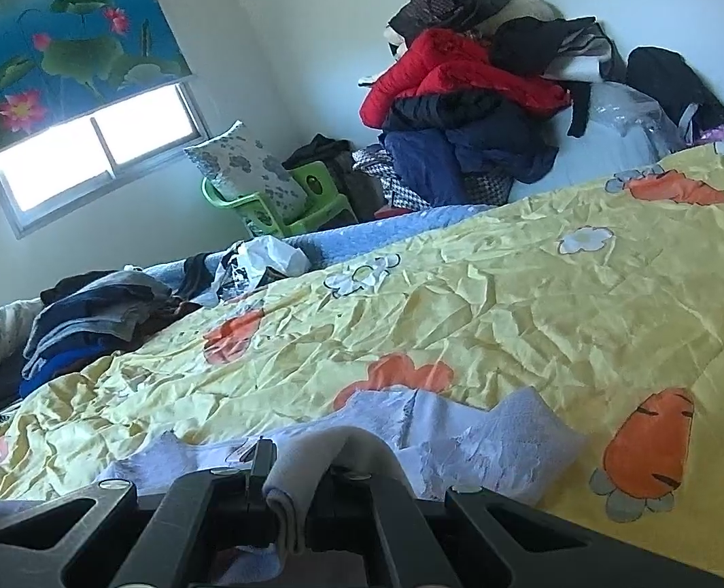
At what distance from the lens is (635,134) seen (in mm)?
1334

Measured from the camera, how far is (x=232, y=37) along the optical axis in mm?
2627

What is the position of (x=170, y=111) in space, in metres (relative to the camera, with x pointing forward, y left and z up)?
(2.397, 0.969, 0.976)

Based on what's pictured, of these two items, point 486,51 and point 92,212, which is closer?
point 486,51

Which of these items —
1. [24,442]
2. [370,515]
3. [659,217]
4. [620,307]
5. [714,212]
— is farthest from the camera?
[24,442]

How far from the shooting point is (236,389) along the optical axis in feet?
1.616

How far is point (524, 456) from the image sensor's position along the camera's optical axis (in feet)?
0.784

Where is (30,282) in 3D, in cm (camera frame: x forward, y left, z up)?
(185.6, 142.2, 7.3)

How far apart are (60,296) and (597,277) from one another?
1102mm

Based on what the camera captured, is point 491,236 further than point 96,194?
No

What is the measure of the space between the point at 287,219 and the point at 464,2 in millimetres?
1232

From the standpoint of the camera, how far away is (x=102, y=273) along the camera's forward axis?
3.600ft

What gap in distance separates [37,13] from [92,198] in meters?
1.049

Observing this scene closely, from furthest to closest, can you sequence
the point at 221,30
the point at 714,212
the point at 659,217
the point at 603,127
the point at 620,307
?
the point at 221,30
the point at 603,127
the point at 659,217
the point at 714,212
the point at 620,307

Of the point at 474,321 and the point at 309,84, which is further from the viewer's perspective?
the point at 309,84

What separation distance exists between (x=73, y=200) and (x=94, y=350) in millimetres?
1636

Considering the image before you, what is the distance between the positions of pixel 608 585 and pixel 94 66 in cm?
266.7

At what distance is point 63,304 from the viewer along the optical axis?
0.763m

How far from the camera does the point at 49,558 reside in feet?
0.172

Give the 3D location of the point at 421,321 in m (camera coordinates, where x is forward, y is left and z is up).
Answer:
(0.478, -0.057, -0.025)

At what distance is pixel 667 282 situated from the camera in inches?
14.31

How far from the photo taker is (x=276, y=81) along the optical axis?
2.794 meters

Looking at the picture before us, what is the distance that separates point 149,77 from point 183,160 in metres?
0.489
